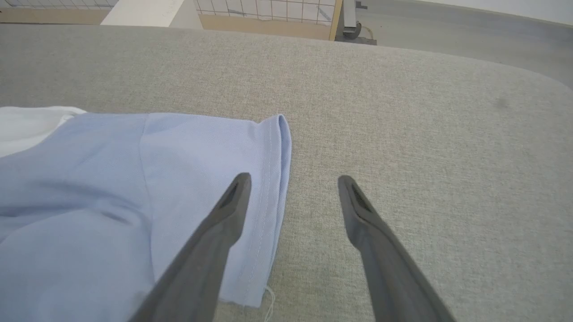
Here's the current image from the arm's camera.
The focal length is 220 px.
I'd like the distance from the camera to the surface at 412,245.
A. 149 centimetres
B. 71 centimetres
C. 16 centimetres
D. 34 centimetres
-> C
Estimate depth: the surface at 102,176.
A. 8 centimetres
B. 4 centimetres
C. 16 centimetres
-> C
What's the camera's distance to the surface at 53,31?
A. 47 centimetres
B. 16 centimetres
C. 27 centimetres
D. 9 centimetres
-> C
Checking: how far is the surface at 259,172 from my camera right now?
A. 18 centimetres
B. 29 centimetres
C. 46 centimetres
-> A
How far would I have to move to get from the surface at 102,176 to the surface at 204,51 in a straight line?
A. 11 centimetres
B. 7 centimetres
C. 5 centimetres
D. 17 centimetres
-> D
